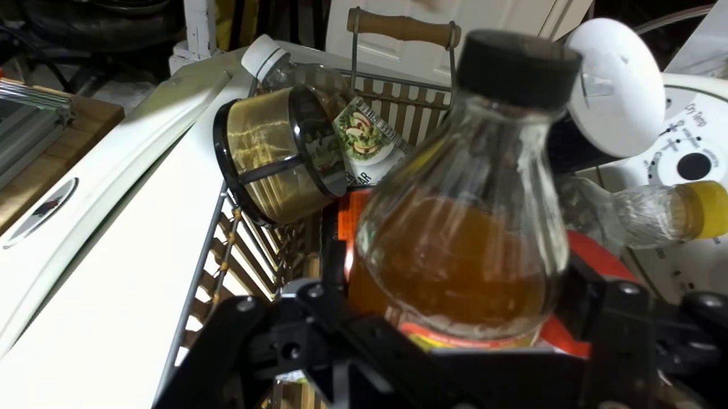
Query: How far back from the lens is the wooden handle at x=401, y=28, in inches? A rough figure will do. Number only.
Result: 15
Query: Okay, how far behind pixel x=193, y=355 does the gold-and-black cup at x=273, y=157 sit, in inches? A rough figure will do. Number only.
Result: 5
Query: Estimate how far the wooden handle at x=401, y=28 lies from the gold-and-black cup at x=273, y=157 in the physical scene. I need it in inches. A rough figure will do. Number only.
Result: 9
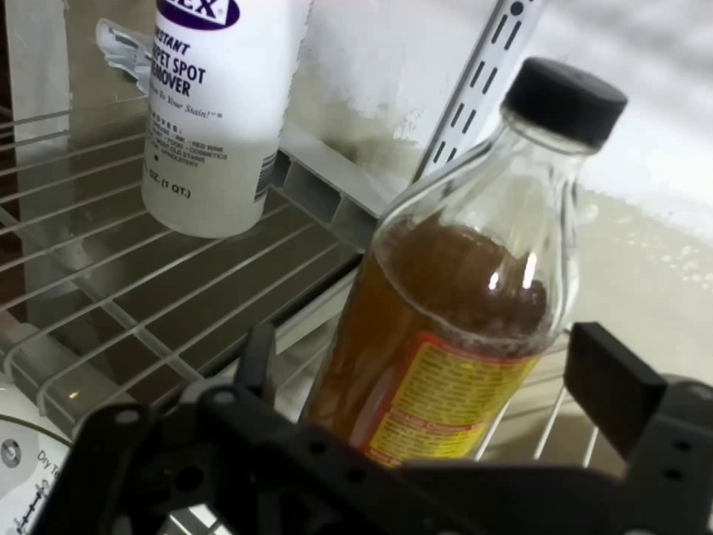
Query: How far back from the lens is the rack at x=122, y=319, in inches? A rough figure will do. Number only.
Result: 11
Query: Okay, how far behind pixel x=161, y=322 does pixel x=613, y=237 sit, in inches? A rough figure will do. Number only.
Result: 4
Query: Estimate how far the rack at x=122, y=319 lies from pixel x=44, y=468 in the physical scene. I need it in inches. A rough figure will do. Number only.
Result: 8
